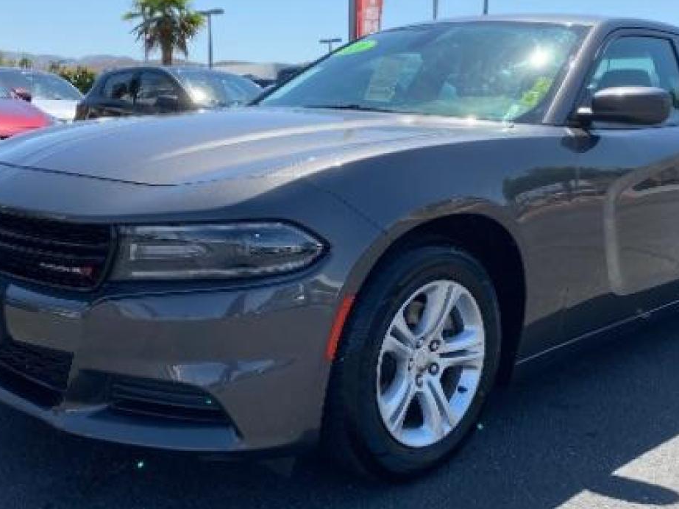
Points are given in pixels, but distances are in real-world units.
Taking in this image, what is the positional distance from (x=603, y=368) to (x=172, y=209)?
247cm

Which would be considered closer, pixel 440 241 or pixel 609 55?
pixel 440 241

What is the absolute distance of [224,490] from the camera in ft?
9.06

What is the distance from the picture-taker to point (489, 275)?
10.0ft

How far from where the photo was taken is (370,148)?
8.76 feet

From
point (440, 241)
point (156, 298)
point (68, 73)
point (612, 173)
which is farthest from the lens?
point (68, 73)

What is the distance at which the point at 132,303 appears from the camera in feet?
7.55

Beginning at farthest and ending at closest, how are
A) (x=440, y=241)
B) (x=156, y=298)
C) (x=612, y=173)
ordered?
1. (x=612, y=173)
2. (x=440, y=241)
3. (x=156, y=298)

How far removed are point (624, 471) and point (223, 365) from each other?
1.49 m

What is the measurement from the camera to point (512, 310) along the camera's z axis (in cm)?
311

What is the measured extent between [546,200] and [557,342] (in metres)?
0.56

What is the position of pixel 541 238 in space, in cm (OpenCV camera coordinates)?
(68, -5, 306)

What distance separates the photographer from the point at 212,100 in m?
9.43

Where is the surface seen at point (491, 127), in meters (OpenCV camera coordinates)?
(0.53, -0.44, 3.16)

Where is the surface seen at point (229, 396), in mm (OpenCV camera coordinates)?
(-279, 360, 2309)

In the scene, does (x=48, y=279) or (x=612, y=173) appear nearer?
(x=48, y=279)

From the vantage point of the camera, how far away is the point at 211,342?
2.28 metres

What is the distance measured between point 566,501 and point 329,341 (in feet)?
3.17

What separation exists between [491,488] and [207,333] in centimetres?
113

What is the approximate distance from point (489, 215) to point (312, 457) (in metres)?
0.97

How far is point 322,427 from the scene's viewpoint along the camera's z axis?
2.57 meters

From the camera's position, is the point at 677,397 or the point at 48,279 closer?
the point at 48,279

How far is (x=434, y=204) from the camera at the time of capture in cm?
266
